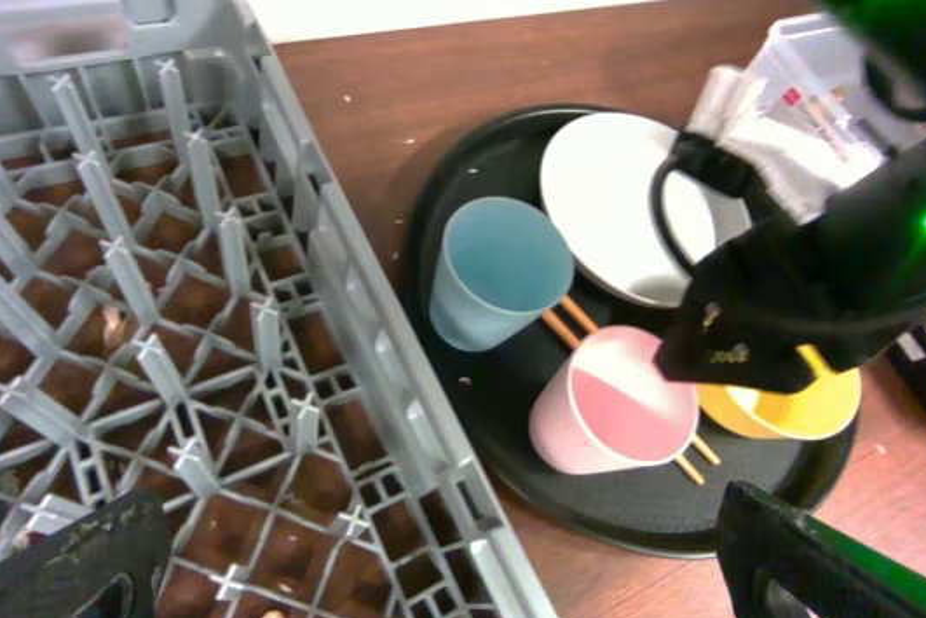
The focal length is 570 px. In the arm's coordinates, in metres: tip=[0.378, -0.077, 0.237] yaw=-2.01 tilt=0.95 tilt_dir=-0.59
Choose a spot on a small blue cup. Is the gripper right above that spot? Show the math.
Small blue cup: pixel (504, 262)
Spot straight below the gripper: (349, 579)
Error right in the image ≈ 0.081 m
Error up in the image ≈ 0.186 m
Image right, in the arm's axes = (cos(yaw), sin(yaw)) = (cos(-2.01), sin(-2.01)) = (-0.425, -0.905)
Image up, in the arm's axes = (-sin(yaw), cos(yaw)) = (0.905, -0.425)
Move = error right · image right + error up · image up = 0.081 · (-0.425, -0.905) + 0.186 · (0.905, -0.425) = (0.134, -0.152) m
Goal = tip + move = (0.378, -0.077) + (0.134, -0.152) = (0.512, -0.229) m
Distance to move = √(0.134² + (-0.152)²) = 0.203 m
Lined up (within 0.02 m)? 0.203 ≥ 0.02, so no
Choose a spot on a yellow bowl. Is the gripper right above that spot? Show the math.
Yellow bowl: pixel (806, 416)
Spot straight below the gripper: (349, 579)
Error right in the image ≈ 0.309 m
Error up in the image ≈ 0.107 m
Image right, in the arm's axes = (cos(yaw), sin(yaw)) = (cos(-2.01), sin(-2.01)) = (-0.425, -0.905)
Image up, in the arm's axes = (-sin(yaw), cos(yaw)) = (0.905, -0.425)
Move = error right · image right + error up · image up = 0.309 · (-0.425, -0.905) + 0.107 · (0.905, -0.425) = (-0.034, -0.325) m
Goal = tip + move = (0.378, -0.077) + (-0.034, -0.325) = (0.344, -0.402) m
Distance to move = √((-0.034)² + (-0.325)²) = 0.327 m
Lined up (within 0.02 m)? 0.327 ≥ 0.02, so no
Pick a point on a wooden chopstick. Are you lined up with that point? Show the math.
Wooden chopstick: pixel (558, 329)
Spot straight below the gripper: (349, 579)
Error right in the image ≈ 0.132 m
Error up in the image ≈ 0.163 m
Image right, in the arm's axes = (cos(yaw), sin(yaw)) = (cos(-2.01), sin(-2.01)) = (-0.425, -0.905)
Image up, in the arm's axes = (-sin(yaw), cos(yaw)) = (0.905, -0.425)
Move = error right · image right + error up · image up = 0.132 · (-0.425, -0.905) + 0.163 · (0.905, -0.425) = (0.091, -0.189) m
Goal = tip + move = (0.378, -0.077) + (0.091, -0.189) = (0.469, -0.266) m
Distance to move = √(0.091² + (-0.189)²) = 0.210 m
Lined up (within 0.02 m)? 0.210 ≥ 0.02, so no
